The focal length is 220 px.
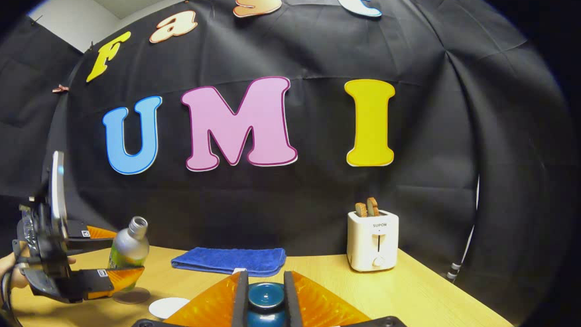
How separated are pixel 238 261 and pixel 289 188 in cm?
31.3

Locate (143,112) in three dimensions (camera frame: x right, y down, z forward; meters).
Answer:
(-0.570, -0.248, 0.669)

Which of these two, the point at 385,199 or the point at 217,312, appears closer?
the point at 217,312

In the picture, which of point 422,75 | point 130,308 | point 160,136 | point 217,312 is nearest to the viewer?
point 217,312

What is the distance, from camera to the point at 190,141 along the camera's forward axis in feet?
2.213

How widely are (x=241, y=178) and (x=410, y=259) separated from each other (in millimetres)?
612

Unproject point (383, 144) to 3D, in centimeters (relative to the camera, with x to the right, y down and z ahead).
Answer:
(29.3, -7.1, 62.1)

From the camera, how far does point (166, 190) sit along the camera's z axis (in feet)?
2.229

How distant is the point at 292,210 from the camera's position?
2.189ft

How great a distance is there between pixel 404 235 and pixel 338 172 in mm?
334

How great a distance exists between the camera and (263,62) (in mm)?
673

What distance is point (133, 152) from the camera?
67.0 centimetres

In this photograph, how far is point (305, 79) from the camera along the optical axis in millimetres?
652

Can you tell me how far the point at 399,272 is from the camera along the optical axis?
0.427 metres

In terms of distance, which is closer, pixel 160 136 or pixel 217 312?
pixel 217 312

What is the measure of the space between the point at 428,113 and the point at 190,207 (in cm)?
90.4

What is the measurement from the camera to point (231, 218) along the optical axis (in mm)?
677

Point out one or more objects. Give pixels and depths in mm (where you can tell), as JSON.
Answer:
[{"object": "black cloth wall", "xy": [436, 156], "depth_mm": 563}, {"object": "folded blue cloth", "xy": [229, 261], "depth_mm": 587}, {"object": "white toaster", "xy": [373, 241], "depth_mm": 468}, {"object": "light wood-grain desk", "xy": [422, 308]}]
